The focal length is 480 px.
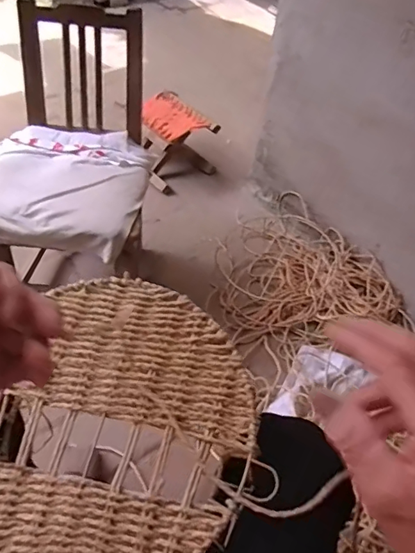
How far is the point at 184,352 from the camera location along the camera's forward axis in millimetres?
489

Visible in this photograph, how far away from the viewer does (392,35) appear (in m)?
0.989

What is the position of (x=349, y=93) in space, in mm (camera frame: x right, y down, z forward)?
(331, -427, 1129)

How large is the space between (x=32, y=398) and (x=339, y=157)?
3.376ft

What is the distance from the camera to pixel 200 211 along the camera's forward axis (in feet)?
5.230

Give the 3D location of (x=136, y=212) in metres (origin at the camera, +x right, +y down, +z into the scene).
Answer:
(-0.149, -0.134, 1.002)

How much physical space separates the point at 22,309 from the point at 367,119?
1.051 m

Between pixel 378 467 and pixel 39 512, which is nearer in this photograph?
pixel 378 467

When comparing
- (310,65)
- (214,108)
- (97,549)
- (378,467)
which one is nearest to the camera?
(378,467)

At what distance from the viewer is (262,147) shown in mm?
1487

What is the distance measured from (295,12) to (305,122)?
263mm

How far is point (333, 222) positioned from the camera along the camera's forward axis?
1.372 meters

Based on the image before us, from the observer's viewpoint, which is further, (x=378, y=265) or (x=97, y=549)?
(x=378, y=265)

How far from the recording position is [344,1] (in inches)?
41.33

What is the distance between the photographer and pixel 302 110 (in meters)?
1.279

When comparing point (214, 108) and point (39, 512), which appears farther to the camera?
point (214, 108)

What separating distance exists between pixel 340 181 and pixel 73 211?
712 millimetres

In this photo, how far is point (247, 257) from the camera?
4.538ft

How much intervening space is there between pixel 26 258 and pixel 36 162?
24.6 centimetres

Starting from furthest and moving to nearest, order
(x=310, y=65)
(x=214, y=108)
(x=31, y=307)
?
(x=214, y=108)
(x=310, y=65)
(x=31, y=307)

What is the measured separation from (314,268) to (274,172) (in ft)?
1.104

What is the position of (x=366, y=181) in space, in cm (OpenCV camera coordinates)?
(39.5, -23.7, 121.3)

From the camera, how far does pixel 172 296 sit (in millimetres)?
516
